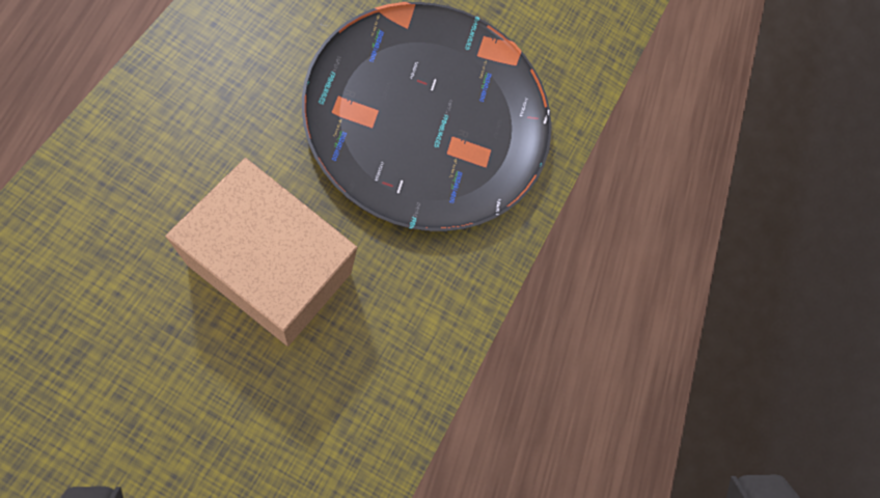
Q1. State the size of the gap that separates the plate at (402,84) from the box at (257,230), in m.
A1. 0.031

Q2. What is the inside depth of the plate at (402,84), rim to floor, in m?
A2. 0.011

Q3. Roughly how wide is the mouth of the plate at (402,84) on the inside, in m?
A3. 0.154

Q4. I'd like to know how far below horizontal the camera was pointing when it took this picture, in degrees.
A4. 70

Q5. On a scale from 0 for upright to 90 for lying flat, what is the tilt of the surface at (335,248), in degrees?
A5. 90

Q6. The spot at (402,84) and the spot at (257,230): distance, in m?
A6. 0.152

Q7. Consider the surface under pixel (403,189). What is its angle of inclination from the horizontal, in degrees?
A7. 1

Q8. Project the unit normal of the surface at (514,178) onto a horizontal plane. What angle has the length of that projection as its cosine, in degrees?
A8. 68

